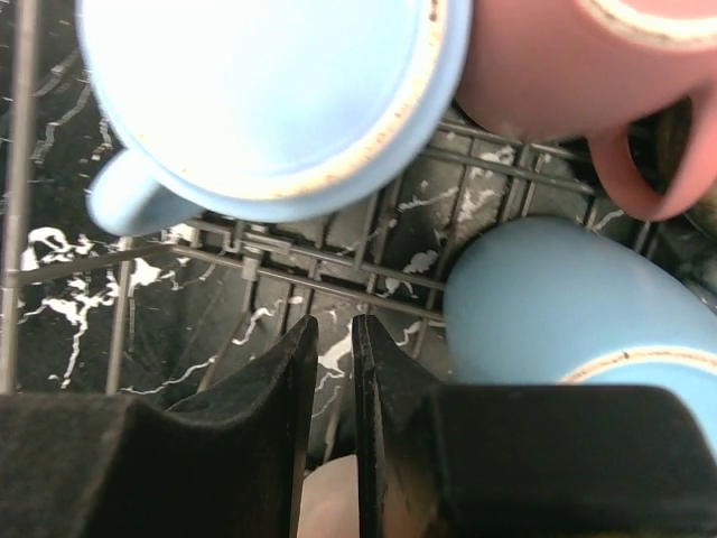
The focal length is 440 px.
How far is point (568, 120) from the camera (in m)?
0.129
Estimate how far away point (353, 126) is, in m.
0.108
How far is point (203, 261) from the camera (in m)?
0.224
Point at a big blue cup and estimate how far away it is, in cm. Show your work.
Location: (259, 91)
Edge pixels: (104, 117), (440, 117)
Apparent size = 440 − 104 = 336 px
Real size ≈ 9.1 cm
Distance from the camera = focal length × real size ÷ apparent size = 440 × 9.1 ÷ 336 = 11.9 cm
